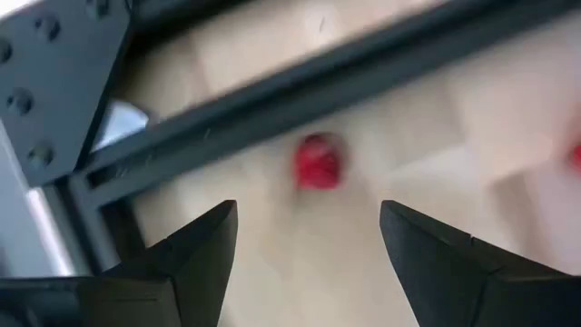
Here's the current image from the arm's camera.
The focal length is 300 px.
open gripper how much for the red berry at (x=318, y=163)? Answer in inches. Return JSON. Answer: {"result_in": 0.7}
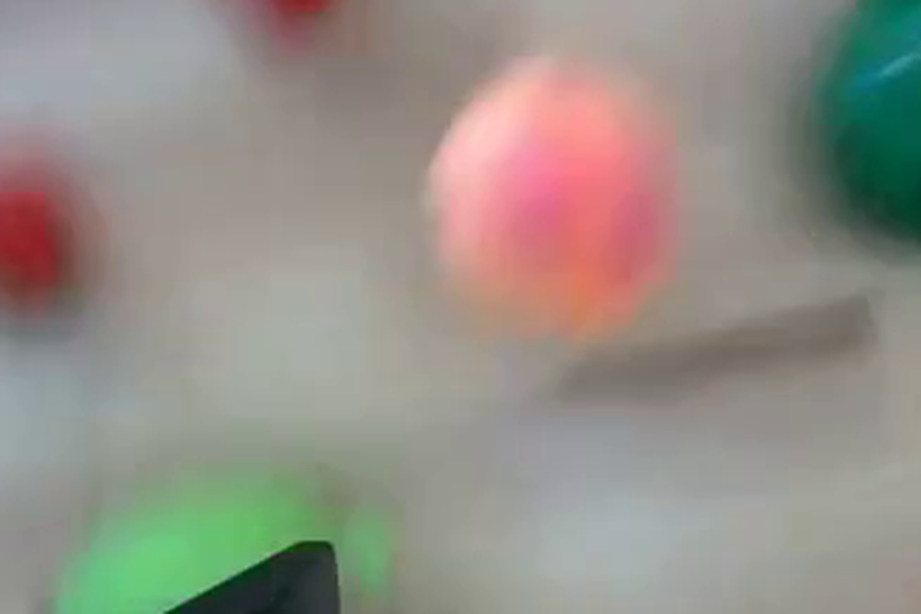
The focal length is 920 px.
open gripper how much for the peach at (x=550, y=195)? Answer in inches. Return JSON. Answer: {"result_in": 2.1}
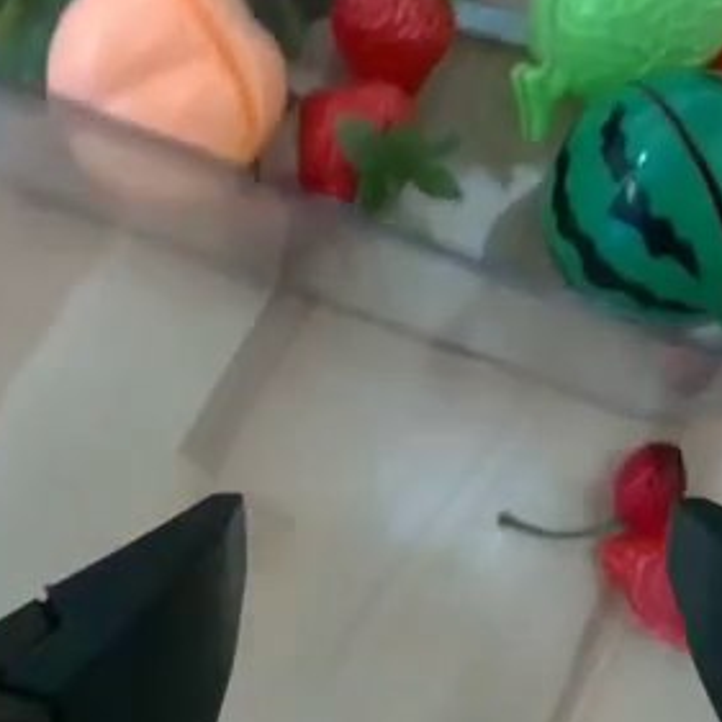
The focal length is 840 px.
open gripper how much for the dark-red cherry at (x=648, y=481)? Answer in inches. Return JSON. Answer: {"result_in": 0.7}
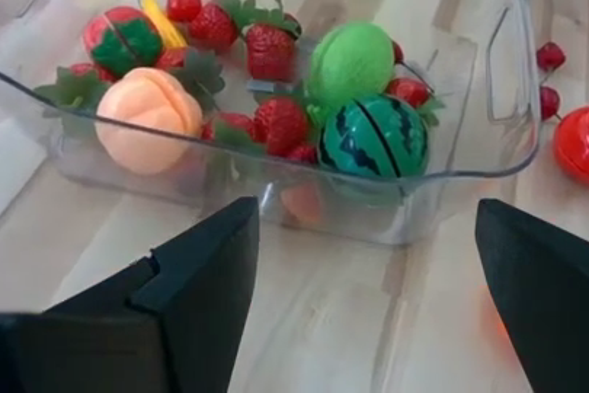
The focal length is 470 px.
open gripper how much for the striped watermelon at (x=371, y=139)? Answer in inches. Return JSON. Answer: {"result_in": 2.2}
